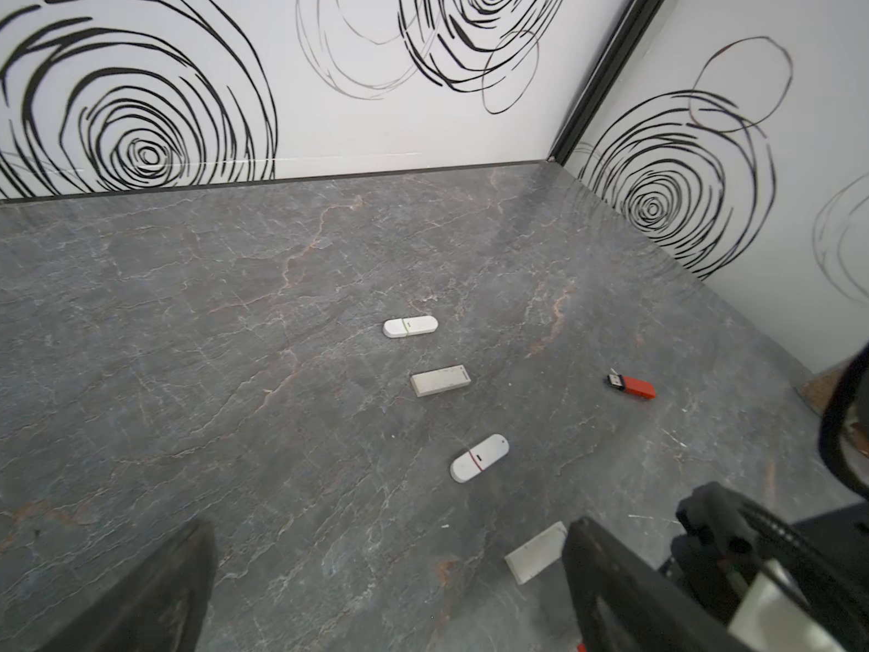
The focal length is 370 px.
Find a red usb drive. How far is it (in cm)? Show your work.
Pixel: (635, 386)
Opposite edges: (608, 378), (655, 393)
Size in the image = sqrt((655 - 608)**2 + (393 - 378)**2) = 49 px
Actual size ~ 5.4 cm
Depth = focal length * actual size / size in the image = 370 * 5.4 / 49 = 40.8 cm
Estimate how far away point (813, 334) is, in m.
0.55
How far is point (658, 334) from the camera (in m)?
0.48
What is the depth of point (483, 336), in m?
0.40
